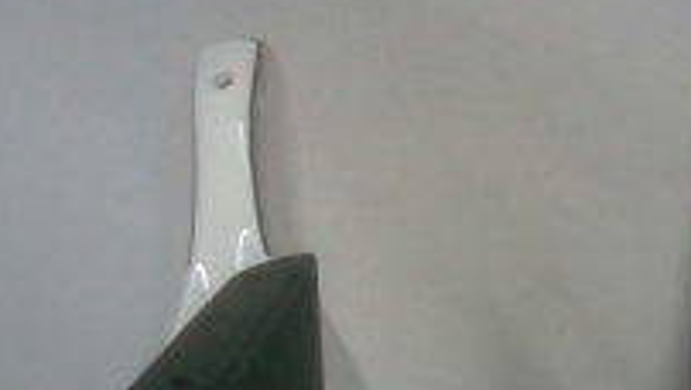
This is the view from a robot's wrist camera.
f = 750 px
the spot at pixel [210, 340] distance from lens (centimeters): 8.1
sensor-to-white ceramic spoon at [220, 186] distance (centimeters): 18.4
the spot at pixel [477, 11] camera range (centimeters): 20.5
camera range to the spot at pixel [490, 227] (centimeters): 17.8
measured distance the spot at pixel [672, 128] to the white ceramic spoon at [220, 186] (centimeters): 11.2
